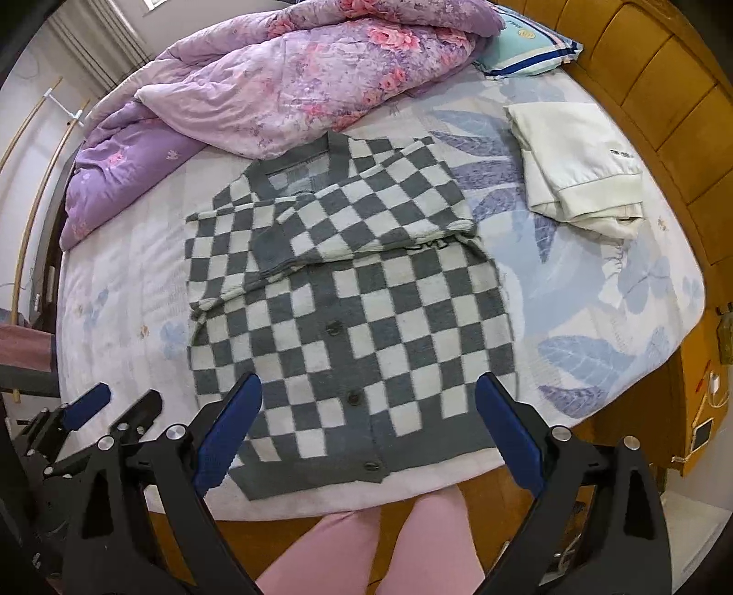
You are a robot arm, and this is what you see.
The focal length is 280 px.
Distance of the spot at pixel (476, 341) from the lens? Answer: It's about 16.7 in away.
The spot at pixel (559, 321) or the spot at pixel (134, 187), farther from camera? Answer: It's the spot at pixel (134, 187).
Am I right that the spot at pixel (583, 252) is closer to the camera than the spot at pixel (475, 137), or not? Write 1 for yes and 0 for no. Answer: 1
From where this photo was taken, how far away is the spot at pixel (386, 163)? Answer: That's 20.0 in.
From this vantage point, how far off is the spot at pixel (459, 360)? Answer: Its depth is about 16.5 in.
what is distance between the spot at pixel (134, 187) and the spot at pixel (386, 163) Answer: Straight line: 28.6 in.
